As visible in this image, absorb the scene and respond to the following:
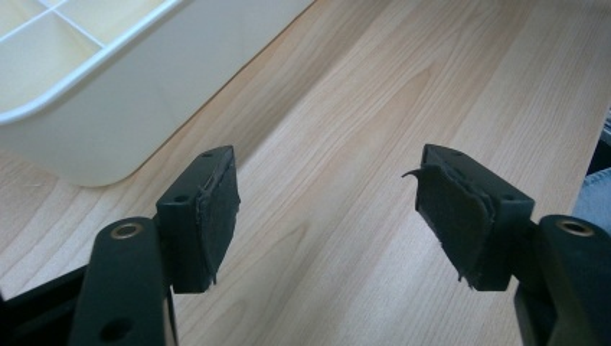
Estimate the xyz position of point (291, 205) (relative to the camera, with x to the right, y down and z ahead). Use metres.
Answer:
(-0.007, 0.018, 0.171)

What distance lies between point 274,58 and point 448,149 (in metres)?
0.145

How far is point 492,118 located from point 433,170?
149 millimetres

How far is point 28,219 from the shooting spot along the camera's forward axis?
15.3 centimetres

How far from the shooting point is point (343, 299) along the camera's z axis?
15.6cm

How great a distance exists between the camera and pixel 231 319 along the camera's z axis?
0.147 metres

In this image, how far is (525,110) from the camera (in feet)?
0.706

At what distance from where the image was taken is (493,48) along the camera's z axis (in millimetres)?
234

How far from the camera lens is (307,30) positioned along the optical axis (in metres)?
0.220

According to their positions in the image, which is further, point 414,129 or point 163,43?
point 414,129

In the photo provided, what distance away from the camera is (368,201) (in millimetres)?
177

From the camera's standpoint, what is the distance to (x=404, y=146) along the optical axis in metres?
0.193

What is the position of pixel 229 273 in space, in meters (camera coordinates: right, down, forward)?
(-0.037, 0.050, 0.155)

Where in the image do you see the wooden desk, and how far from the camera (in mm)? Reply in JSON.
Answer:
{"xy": [375, 108], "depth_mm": 201}

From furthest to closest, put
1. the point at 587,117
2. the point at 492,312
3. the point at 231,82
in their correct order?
the point at 587,117 → the point at 231,82 → the point at 492,312

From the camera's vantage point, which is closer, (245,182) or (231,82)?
(245,182)

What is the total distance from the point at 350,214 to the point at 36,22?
0.574ft

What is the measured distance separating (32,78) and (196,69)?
0.078 metres
